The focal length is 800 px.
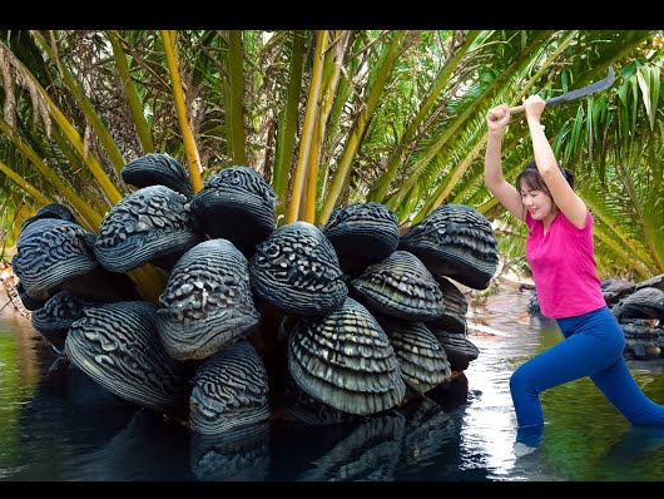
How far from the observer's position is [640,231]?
31.0 ft

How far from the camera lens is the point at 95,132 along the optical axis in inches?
189

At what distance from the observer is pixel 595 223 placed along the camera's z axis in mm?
9862

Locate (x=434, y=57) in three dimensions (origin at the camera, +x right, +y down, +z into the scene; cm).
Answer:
(91, -171, 710)

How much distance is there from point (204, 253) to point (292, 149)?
5.34 feet

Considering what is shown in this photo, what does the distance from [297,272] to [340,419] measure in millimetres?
642

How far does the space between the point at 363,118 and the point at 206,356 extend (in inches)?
89.0

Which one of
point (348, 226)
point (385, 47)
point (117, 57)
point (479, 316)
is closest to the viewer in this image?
point (348, 226)

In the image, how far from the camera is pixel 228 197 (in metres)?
3.20

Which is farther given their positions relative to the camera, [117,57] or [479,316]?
[479,316]

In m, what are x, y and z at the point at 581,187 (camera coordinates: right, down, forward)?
(2.96, -0.73, 9.46)

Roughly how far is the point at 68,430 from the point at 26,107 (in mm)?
2908

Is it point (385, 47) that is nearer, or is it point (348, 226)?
point (348, 226)

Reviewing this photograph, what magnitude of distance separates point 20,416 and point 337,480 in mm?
1644

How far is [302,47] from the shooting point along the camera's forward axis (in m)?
4.21

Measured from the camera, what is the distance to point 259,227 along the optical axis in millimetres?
3334

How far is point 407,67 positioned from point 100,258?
3.80 meters

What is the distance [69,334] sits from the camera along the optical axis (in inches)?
124

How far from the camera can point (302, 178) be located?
14.5 ft

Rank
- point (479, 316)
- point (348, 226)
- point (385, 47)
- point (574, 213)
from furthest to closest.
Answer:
point (479, 316)
point (385, 47)
point (348, 226)
point (574, 213)

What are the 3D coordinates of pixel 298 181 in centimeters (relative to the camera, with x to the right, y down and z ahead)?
(-18, -38, 441)

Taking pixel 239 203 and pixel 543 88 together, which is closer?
pixel 239 203

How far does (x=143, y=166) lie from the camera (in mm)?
3636
